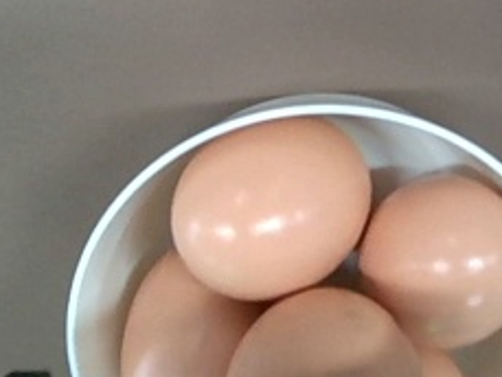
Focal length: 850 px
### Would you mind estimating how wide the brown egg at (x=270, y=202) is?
46 mm.

